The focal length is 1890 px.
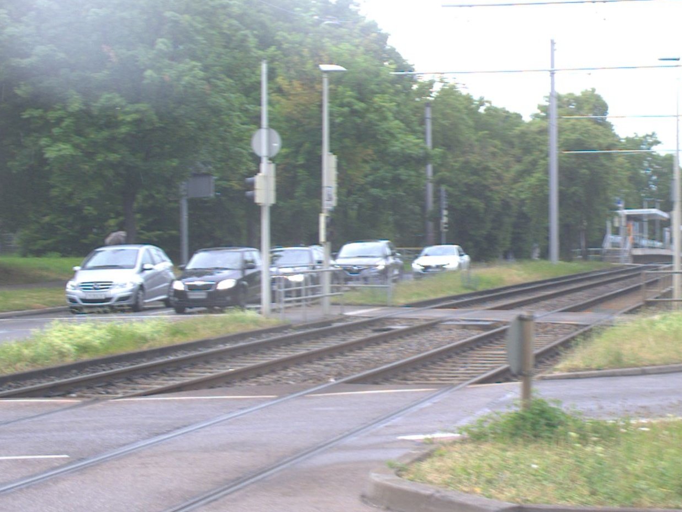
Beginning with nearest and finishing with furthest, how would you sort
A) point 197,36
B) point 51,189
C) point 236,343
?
point 236,343, point 197,36, point 51,189

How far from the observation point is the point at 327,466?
44.7ft

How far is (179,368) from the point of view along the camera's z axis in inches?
1003

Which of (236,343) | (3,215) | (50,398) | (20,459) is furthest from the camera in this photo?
(3,215)

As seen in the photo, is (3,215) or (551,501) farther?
(3,215)

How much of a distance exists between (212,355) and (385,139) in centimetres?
4792

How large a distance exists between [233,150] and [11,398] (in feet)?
127

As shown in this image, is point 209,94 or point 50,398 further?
point 209,94

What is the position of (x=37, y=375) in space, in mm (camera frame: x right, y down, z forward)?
(-3662, 1433, 22961)

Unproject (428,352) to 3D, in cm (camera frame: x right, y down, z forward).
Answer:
(141, 154, 3038)

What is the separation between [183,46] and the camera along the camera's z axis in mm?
53503

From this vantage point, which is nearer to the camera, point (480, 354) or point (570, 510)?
point (570, 510)

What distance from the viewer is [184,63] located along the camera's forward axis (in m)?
53.7

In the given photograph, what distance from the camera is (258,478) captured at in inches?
516

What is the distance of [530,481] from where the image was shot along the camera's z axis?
10943mm

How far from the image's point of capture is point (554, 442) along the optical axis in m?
12.5

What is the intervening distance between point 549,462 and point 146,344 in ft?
53.8

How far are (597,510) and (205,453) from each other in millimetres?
5266

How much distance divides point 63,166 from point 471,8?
19544mm

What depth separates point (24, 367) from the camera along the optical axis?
2351 centimetres

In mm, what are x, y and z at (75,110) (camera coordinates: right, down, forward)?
(-7558, -4100, 54212)

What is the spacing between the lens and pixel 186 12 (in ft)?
186

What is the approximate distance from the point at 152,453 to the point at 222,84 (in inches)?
1666
